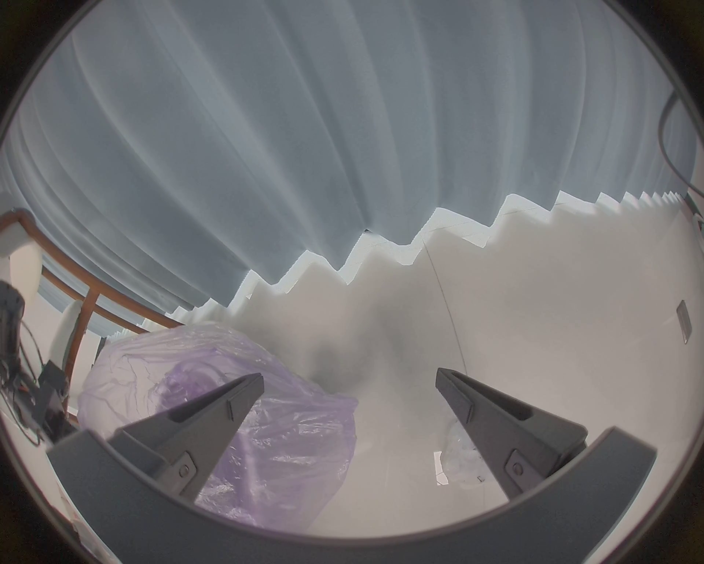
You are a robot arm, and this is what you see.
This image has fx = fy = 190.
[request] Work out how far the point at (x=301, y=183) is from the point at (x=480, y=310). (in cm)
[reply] Close to 39.7 centimeters.
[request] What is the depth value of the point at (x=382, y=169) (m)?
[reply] Roughly 0.280 meters from the viewpoint.
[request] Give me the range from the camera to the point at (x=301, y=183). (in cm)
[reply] Depth: 28.9 centimeters.
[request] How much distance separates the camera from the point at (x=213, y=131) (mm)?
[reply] 237 millimeters.
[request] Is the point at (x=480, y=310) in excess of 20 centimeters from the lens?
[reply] yes
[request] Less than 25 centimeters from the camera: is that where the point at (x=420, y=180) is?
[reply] no
